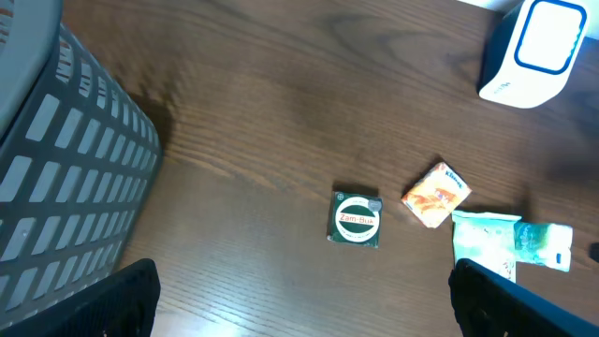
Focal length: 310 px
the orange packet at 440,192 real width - 0.08 m.
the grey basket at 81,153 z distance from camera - 0.22 m.
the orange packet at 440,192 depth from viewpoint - 0.39 m.
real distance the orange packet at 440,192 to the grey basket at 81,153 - 0.38 m.
